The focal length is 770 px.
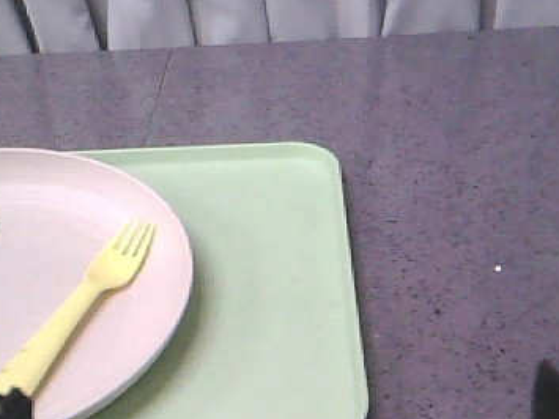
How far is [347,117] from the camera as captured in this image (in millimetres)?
589

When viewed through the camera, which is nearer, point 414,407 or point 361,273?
point 414,407

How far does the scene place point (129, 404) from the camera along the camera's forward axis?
0.367m

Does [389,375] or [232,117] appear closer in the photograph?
[389,375]

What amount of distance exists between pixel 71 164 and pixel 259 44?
27.3 centimetres

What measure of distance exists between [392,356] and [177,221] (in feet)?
0.473

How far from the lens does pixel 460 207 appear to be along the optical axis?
19.32 inches

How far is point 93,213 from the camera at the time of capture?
483 millimetres

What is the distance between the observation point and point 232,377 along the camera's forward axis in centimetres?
37.9

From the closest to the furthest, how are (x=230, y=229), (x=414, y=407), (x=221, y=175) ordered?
(x=414, y=407) < (x=230, y=229) < (x=221, y=175)

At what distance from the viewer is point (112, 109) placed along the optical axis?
0.619 metres

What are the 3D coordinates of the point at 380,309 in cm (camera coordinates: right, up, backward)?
(5.4, -5.4, -41.8)

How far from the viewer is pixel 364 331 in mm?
404

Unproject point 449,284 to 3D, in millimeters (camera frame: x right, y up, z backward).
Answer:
(94, -42, -432)

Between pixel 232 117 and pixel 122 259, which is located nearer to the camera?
pixel 122 259

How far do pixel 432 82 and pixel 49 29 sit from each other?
1.154ft

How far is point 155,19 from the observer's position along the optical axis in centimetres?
70.6

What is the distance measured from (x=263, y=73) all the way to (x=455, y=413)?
1.241 feet

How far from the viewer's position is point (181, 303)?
394mm

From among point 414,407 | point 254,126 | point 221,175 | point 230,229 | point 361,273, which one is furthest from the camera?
point 254,126

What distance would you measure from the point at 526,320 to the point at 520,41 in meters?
0.352

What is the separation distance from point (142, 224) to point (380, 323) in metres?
0.156

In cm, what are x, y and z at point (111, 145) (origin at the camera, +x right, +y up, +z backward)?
(-12.5, 4.7, -57.2)
